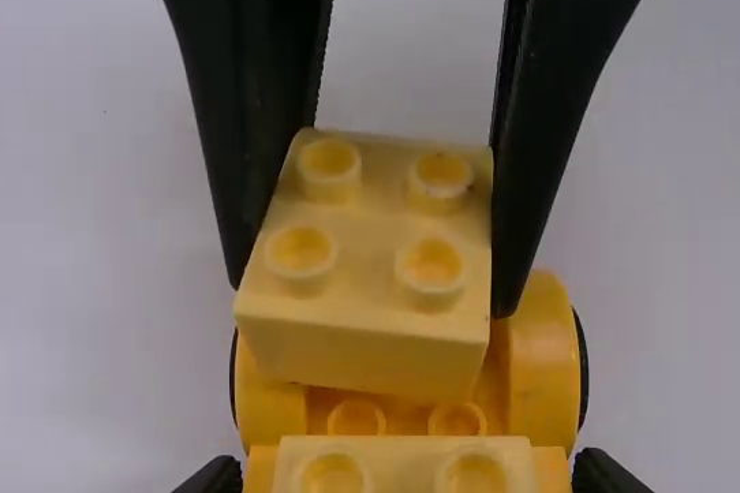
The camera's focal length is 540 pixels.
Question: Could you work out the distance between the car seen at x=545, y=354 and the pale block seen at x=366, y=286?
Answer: 3.2 cm

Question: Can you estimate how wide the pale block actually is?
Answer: 3.2 cm

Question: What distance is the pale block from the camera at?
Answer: 6.9 cm

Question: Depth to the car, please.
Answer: 8.4 cm

